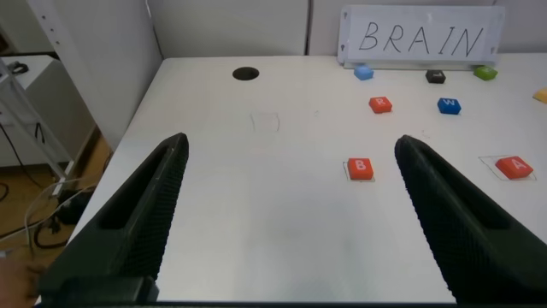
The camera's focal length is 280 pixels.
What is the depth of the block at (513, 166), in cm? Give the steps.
Actual span ~ 3.4 cm
Endpoints: (505, 175), (521, 159)
Span in pixels = sqrt((521 - 505)**2 + (175 - 159)**2) = 23 px
Distance from the camera = focal length * actual span / span in pixels = 280 * 3.4 / 23 = 41.4 cm
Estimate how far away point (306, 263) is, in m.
0.310
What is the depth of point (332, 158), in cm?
42.5
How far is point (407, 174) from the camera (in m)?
0.111
